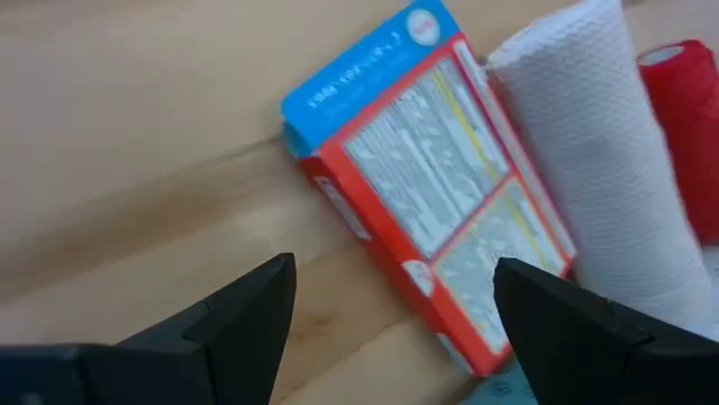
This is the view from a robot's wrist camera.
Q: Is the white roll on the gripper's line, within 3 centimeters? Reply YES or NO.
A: NO.
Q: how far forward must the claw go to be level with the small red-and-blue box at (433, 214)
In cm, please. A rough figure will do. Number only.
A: 3
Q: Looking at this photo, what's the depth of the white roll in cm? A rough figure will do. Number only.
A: 14
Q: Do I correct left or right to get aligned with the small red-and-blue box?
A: right
